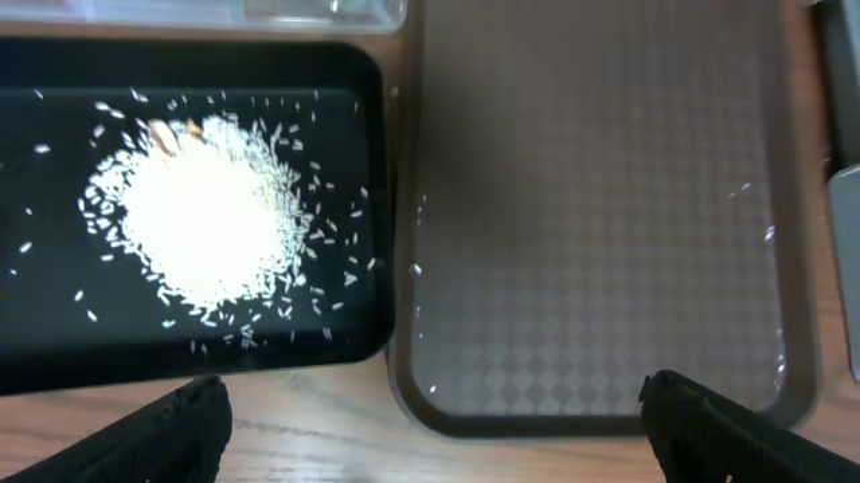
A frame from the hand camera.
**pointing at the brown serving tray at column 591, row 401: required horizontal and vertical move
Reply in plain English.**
Relative to where the gripper currently aims, the brown serving tray at column 591, row 401 lies 0.104 meters to the right and 0.147 meters down.

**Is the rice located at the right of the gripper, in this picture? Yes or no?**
no

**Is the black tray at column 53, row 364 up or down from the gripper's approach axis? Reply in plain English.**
In the tool frame, pointing straight at the black tray at column 53, row 364 requires the gripper to move down.

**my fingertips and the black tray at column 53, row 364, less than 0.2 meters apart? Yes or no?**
no

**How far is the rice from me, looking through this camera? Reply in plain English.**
The scene depth at the rice is 0.264 meters.

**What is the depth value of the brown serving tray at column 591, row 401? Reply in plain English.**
The z-distance from the camera to the brown serving tray at column 591, row 401 is 0.285 meters.

